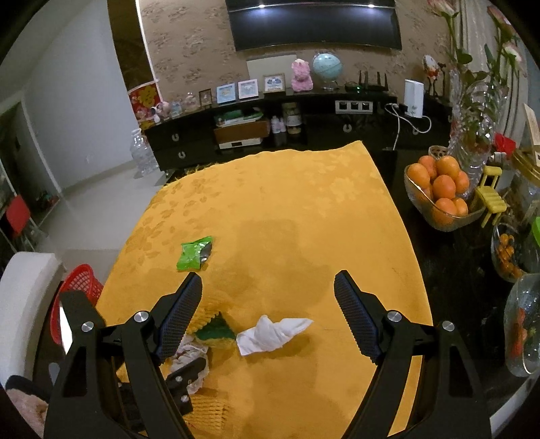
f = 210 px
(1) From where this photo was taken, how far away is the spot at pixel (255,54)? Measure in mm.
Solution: About 1178 millimetres.
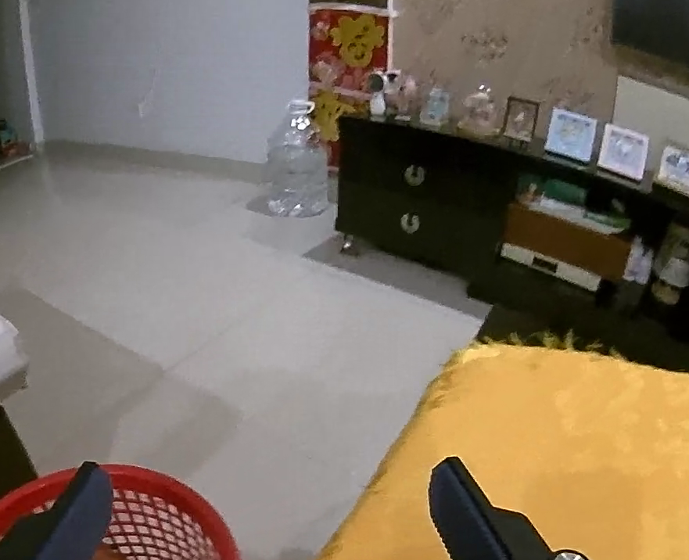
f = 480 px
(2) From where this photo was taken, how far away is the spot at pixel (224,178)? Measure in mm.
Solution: About 2199 millimetres.
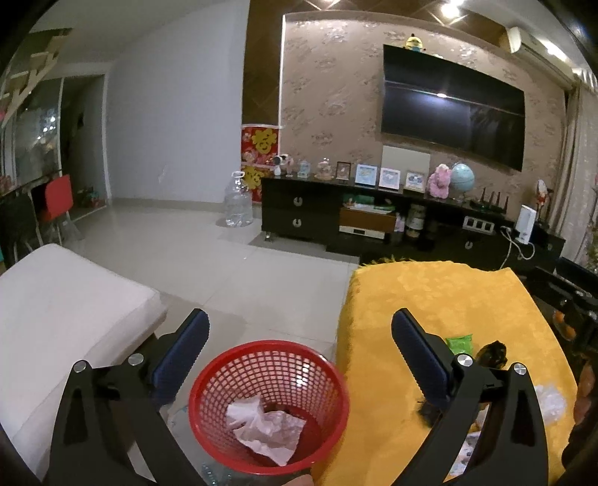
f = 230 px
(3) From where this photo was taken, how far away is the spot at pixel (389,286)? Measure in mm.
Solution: About 494 millimetres.
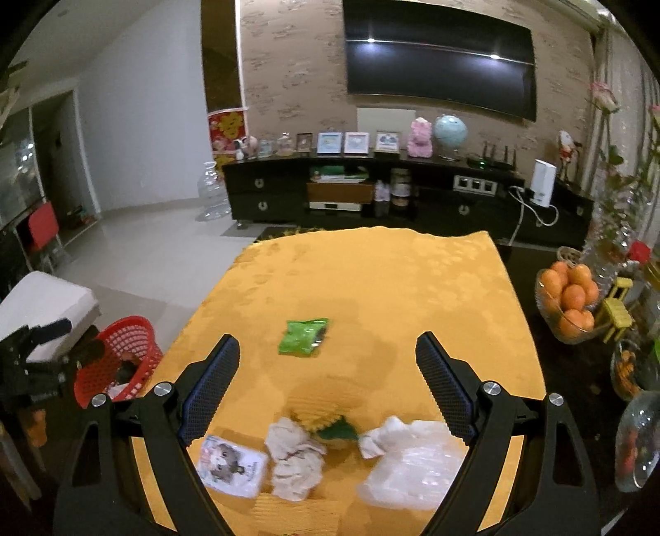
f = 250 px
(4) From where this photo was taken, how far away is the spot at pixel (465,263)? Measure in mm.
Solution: About 472 millimetres.
